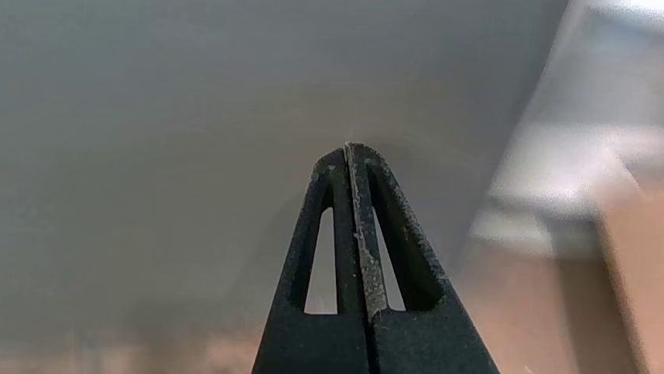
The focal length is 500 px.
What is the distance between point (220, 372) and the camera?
0.747 m

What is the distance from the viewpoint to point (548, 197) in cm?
80.0

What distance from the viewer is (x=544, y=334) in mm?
803

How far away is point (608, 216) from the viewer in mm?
751

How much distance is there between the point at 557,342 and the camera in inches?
31.39

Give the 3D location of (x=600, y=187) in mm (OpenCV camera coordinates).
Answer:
(413, -1, 777)

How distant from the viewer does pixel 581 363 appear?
0.780 metres

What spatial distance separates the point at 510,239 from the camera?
901mm

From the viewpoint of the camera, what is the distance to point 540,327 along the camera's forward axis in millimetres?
809

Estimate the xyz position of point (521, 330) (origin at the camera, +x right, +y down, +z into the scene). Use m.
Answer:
(0.303, 0.228, 0.806)

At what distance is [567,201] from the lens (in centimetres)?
79.8
